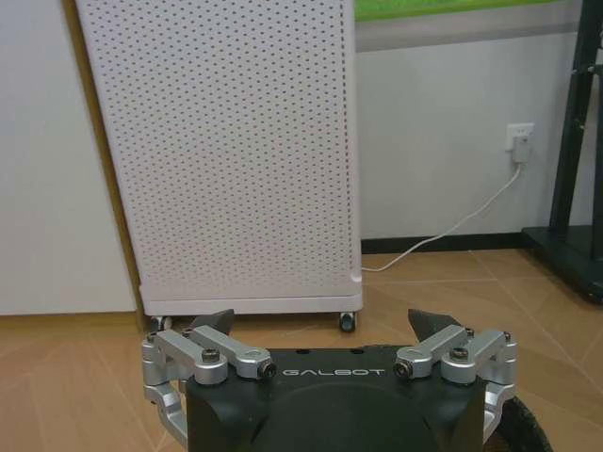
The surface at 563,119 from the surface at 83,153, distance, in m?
Just about 1.387 m.

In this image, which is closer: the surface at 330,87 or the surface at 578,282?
Closer: the surface at 330,87

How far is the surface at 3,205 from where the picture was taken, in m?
It's 0.867 m away.

